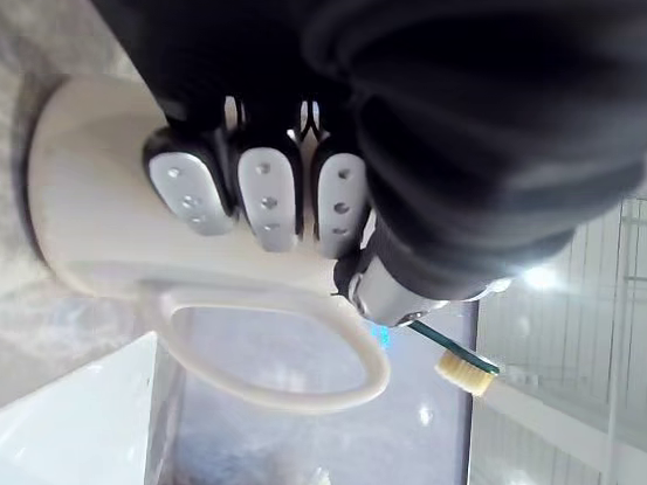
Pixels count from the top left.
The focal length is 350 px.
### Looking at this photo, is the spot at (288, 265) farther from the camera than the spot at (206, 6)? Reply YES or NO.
YES

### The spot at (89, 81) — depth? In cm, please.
Depth: 12.5 cm.

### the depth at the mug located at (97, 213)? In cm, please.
Its depth is about 12.2 cm.

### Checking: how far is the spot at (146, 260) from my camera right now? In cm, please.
That's 13.5 cm.

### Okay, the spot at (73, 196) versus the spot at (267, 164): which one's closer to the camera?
The spot at (267, 164) is closer to the camera.

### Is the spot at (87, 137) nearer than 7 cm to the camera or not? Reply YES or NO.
NO

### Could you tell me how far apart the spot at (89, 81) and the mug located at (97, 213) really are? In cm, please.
I get 4.5 cm.

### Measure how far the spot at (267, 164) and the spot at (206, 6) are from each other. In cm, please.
~3.6 cm

